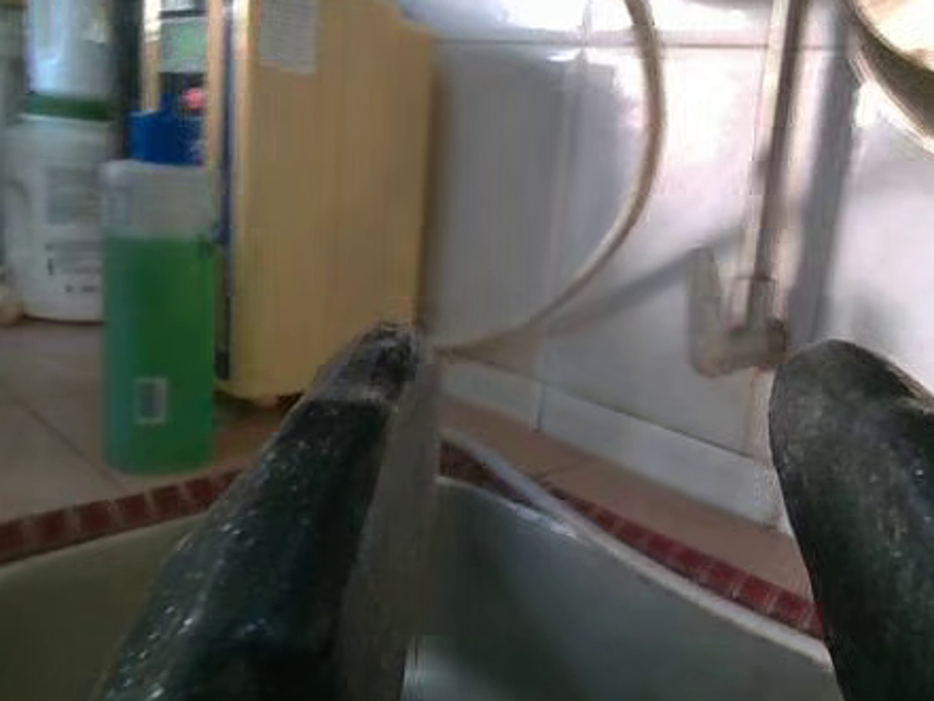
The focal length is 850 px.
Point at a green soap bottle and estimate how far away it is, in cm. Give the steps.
Pixel: (157, 193)
Opposite edges: (159, 111), (159, 471)
Size in the image = 471 - 111 = 360 px
Actual size ≈ 19.9 cm
Depth = focal length * actual size / size in the image = 850 * 19.9 / 360 = 47.0 cm
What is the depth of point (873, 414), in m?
0.078
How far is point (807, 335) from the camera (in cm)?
48.1
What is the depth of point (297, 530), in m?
0.062
